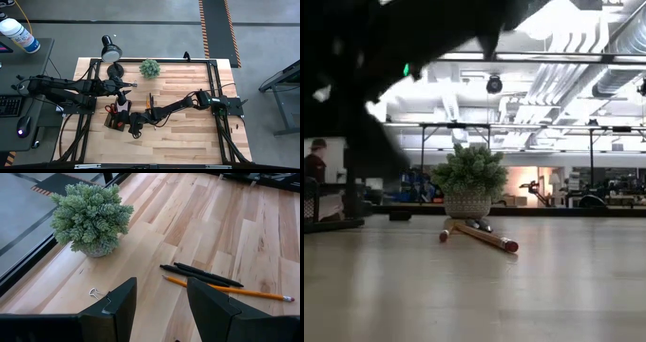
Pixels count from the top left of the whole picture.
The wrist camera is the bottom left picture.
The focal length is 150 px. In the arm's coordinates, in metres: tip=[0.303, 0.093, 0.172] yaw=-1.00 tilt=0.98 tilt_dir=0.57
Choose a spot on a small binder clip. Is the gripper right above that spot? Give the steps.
Small binder clip: at (95, 293)
Spot straight below the gripper: (158, 333)
Gap right in the image ~ -0.122 m
Gap up in the image ~ 0.073 m
Image right, in the arm's axes = (cos(yaw), sin(yaw)) = (cos(-1.00), sin(-1.00)) = (0.540, -0.841)
Image up, in the arm's axes = (-sin(yaw), cos(yaw)) = (0.841, 0.540)
Move = gap right * image right + gap up * image up = -0.122 * (0.540, -0.841) + 0.073 * (0.841, 0.540) = (-0.004, 0.142) m
Target = tip + move = (0.303, 0.093) + (-0.004, 0.142) = (0.299, 0.235) m
Length of the move = sqrt((-0.004)**2 + 0.142**2) = 0.142 m
Lined up (within 0.02 m)? 0.142 >= 0.02, so no
